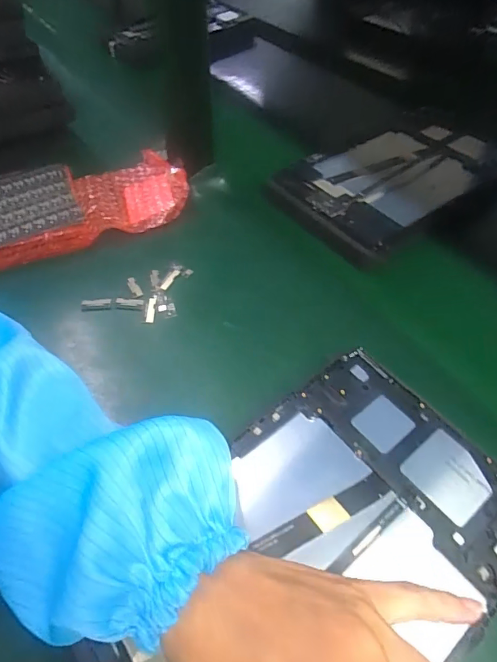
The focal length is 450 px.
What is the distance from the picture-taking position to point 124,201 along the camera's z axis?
47.1 centimetres

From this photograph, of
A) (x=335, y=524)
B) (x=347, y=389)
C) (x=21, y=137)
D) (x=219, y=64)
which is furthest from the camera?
(x=219, y=64)

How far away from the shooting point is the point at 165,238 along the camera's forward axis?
44.5 cm

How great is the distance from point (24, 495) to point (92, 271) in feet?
0.787

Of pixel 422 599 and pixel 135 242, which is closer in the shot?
pixel 422 599

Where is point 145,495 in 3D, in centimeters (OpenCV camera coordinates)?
(-4.7, 7.4, 20.8)

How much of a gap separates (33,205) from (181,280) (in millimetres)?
176

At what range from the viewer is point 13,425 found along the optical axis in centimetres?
22.8

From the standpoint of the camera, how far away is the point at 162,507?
210mm

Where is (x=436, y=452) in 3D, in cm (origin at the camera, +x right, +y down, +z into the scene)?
(11.3, 7.2, 28.4)

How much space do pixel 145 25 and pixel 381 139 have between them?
52.9 centimetres

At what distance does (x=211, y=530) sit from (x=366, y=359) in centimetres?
16.4

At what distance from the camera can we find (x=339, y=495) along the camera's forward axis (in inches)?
10.60

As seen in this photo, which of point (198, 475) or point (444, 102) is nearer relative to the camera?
point (198, 475)

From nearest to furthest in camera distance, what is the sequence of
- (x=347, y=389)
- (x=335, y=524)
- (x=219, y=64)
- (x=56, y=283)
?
(x=335, y=524) < (x=347, y=389) < (x=56, y=283) < (x=219, y=64)

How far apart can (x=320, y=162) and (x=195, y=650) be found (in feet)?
1.483

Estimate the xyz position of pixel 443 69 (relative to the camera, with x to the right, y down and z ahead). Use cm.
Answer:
(34.6, -46.7, 78.3)

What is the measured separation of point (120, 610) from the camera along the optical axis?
189 mm

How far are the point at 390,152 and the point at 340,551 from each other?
42.0 centimetres

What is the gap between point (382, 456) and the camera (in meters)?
0.281

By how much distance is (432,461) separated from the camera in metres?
0.281

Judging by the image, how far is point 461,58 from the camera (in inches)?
30.36

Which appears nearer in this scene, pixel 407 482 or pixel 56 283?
pixel 407 482
